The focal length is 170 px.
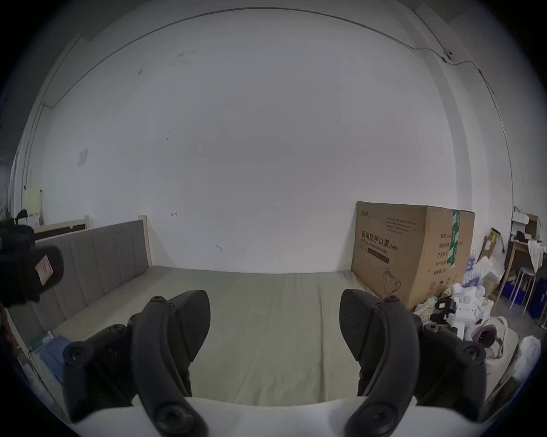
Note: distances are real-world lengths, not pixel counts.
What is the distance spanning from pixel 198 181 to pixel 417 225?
1.21m

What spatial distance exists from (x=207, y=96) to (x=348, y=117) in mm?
1001

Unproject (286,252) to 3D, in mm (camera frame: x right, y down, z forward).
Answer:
(84, 220, 1071)

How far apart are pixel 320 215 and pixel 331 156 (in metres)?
0.39

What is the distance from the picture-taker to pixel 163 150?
38.49 inches

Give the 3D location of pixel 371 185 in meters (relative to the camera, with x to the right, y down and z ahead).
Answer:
(0.680, -0.234, 1.031)

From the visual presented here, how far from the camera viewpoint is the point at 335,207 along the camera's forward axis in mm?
1049

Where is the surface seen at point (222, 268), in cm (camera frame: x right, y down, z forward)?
(-34.3, 33.6, 107.4)

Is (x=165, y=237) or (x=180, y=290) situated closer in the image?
(x=180, y=290)

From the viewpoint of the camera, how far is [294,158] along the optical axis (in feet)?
3.30

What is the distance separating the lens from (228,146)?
98.7 cm

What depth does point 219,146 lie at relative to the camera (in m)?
0.98

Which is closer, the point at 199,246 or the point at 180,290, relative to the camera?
the point at 180,290

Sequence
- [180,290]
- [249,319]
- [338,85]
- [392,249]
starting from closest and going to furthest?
[249,319] < [392,249] < [180,290] < [338,85]

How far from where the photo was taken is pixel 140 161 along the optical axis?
3.202 feet

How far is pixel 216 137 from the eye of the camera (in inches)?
38.47

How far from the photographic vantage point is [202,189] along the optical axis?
101.6cm

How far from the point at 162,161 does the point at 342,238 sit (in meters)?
1.37

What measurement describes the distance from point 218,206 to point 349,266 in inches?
39.00

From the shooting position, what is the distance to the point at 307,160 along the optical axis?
1008mm

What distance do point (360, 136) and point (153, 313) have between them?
1296 mm

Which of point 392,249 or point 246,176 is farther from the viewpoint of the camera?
point 246,176

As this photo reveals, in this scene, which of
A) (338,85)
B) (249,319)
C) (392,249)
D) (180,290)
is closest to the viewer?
(249,319)
